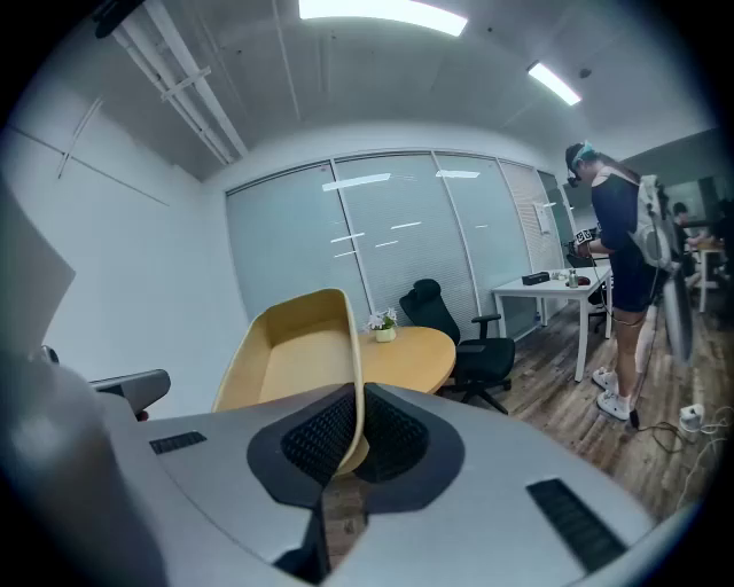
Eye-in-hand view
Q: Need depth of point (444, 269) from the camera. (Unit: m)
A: 1.53 m
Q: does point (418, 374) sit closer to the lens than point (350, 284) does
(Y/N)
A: Y
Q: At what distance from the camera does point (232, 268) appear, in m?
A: 1.25 m
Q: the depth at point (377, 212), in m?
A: 1.42 m
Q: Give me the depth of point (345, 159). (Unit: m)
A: 1.35 m
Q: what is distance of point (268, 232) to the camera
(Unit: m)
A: 1.31 m
